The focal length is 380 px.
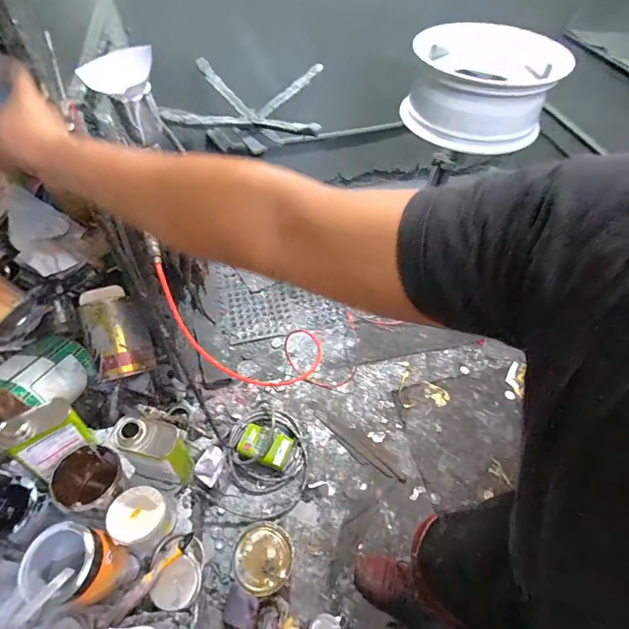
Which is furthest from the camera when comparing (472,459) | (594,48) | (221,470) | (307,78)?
(594,48)

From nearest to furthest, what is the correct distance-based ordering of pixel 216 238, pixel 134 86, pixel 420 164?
pixel 216 238 < pixel 134 86 < pixel 420 164

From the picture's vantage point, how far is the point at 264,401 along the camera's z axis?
152.1 cm

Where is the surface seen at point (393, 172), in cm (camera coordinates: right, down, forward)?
(54.3, -97.3, 262.5)

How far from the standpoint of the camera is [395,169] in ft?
8.539

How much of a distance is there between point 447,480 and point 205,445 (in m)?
0.893

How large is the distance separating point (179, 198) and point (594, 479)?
712 millimetres

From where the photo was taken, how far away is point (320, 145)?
2.238 meters

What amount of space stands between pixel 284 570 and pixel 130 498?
0.559 meters

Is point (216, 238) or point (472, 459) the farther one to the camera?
point (472, 459)

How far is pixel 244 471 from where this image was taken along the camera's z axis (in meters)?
1.339

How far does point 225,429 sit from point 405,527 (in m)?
0.736

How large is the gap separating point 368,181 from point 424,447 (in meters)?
1.749

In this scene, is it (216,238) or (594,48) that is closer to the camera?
(216,238)

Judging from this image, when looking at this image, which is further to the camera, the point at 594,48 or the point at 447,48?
the point at 594,48

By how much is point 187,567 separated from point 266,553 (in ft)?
1.337

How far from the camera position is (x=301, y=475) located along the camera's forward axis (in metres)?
1.355

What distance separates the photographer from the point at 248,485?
1319 millimetres

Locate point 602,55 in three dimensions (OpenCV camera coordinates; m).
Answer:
(1.444, -1.301, 1.958)

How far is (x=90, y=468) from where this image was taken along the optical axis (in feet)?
2.406

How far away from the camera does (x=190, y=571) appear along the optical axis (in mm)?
670

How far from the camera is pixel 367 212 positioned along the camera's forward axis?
299 millimetres

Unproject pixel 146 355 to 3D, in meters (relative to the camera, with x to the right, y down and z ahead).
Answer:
(-0.473, 0.115, 1.038)
